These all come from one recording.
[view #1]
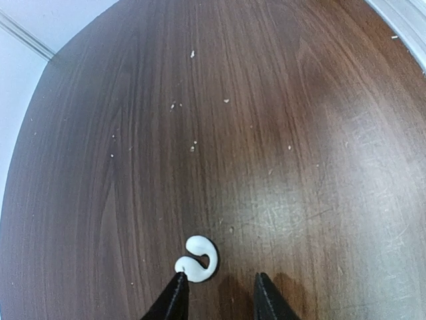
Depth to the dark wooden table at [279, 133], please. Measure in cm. approximately 14 centimeters
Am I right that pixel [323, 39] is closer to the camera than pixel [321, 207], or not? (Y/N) N
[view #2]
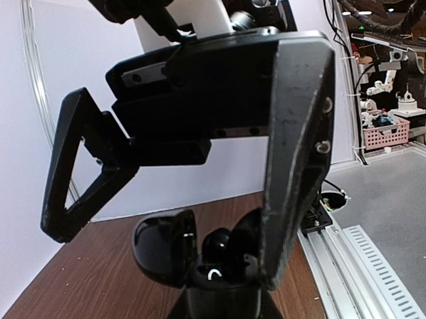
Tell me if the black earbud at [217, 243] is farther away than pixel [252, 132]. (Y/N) N
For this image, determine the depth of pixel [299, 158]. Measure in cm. approximately 6 centimeters
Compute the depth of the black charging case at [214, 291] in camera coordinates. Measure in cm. approximately 6 centimeters
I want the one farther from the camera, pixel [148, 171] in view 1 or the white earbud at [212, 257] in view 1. pixel [148, 171] in view 1
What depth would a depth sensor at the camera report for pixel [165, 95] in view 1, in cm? approximately 19 centimeters
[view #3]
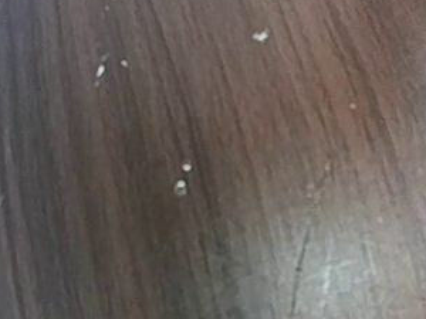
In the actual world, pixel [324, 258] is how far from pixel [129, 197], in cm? approximately 5 centimeters
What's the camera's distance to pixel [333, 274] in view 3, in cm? approximately 9 centimeters
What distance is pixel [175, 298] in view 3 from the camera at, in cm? approximately 11 centimeters
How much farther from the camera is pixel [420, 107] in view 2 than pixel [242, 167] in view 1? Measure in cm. 80 centimeters
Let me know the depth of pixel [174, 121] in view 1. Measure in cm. approximately 18 centimeters
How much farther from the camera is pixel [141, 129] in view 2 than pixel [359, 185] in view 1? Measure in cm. 3 centimeters
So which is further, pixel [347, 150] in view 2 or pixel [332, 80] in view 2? pixel [347, 150] in view 2
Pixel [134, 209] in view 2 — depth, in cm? approximately 79 centimeters
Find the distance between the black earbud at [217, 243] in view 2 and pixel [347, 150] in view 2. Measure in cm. approximately 76 centimeters
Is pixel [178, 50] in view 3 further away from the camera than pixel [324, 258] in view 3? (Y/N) Y
